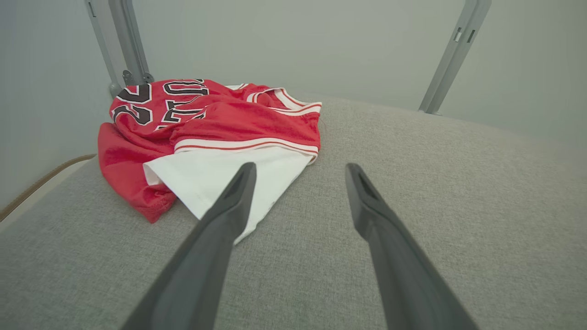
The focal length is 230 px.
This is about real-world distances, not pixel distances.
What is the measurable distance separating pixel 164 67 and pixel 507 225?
885 mm

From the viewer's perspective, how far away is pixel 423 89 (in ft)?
2.363

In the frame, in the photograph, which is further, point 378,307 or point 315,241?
point 315,241

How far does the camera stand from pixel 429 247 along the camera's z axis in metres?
0.185

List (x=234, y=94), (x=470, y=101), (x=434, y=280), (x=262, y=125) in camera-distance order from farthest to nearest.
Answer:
(x=470, y=101)
(x=234, y=94)
(x=262, y=125)
(x=434, y=280)

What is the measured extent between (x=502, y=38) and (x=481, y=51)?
0.181 feet

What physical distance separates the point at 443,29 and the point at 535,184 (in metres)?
0.524

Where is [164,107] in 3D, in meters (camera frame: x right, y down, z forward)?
(-0.166, -0.065, 0.286)

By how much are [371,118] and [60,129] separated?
65.6 cm

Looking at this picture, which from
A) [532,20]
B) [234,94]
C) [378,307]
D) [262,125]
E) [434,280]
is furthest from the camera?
[532,20]

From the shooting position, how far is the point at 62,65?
1.525 ft

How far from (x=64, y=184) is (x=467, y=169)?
1.456 ft

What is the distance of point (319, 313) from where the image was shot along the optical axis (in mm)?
147

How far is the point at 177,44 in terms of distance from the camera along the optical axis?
0.673 metres

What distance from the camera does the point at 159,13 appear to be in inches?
24.43

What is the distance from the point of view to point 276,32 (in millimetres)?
636

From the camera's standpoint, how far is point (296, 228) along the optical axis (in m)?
0.189

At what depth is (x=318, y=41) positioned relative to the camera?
25.33 inches

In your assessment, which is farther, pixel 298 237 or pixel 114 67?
pixel 114 67

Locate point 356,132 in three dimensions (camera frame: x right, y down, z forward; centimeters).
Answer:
(8.7, -3.7, 31.4)

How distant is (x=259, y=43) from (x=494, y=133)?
0.603 meters

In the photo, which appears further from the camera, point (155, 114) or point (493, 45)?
point (493, 45)

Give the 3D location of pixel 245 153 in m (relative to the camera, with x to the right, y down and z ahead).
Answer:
(-0.049, -0.005, 0.233)
